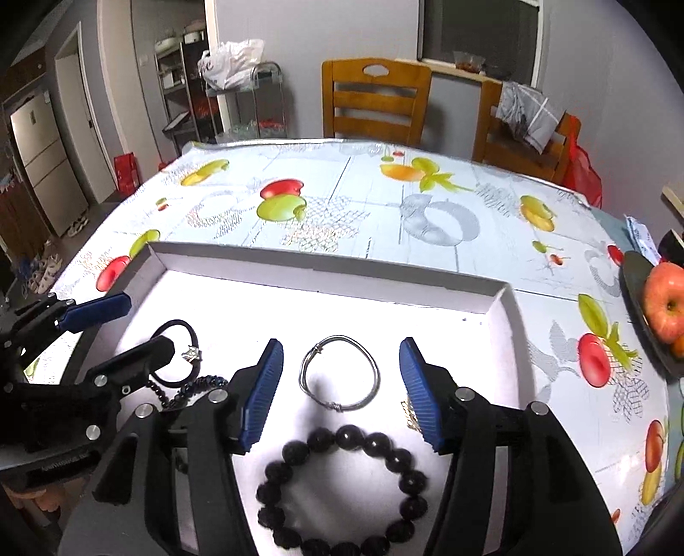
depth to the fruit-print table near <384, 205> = 272mm
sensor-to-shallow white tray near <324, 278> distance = 179mm
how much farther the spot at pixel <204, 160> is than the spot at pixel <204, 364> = 234mm
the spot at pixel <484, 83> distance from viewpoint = 627mm
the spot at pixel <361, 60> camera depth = 727mm
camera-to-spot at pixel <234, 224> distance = 257mm
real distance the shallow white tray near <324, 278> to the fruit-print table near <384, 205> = 135mm
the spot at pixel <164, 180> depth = 354mm
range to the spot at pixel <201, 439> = 56mm
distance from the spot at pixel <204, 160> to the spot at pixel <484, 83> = 924mm
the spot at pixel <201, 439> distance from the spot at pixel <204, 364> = 113mm
